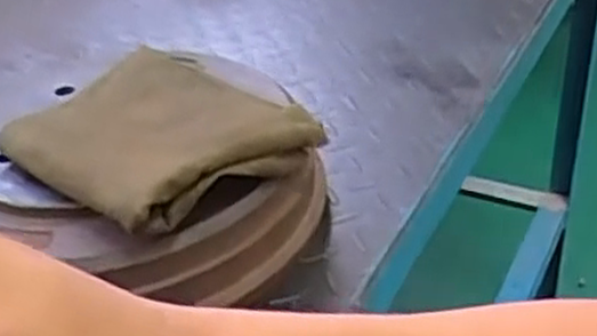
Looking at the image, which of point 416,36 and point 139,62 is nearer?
point 139,62

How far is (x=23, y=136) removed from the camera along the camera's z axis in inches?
19.54

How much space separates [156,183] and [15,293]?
0.200 m

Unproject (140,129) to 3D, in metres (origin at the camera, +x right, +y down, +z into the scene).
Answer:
(-0.088, -0.021, 0.493)

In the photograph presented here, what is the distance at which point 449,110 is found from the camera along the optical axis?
659 millimetres

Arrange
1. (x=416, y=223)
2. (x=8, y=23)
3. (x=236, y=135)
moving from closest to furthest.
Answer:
(x=236, y=135) → (x=416, y=223) → (x=8, y=23)

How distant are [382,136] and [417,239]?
0.417 feet

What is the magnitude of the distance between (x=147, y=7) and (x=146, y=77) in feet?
1.184

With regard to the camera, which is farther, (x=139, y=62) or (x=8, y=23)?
(x=8, y=23)

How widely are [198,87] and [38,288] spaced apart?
0.294 meters

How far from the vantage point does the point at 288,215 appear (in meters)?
0.506

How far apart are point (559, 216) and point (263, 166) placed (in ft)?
2.954

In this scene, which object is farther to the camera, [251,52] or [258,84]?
[251,52]

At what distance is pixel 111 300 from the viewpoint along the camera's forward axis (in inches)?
10.44

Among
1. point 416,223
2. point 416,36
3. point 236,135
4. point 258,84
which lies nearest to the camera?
point 236,135

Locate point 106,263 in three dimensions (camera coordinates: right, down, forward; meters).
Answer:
(-0.098, 0.049, 0.451)

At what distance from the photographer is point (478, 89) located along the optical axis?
69.3 centimetres

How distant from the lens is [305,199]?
0.525 meters

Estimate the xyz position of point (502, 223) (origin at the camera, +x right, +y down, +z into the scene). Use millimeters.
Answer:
(324, 88, 1369)

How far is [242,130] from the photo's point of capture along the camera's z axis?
1.560 ft

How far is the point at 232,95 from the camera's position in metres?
0.521

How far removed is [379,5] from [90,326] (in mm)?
607

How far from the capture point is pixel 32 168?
1.606 ft
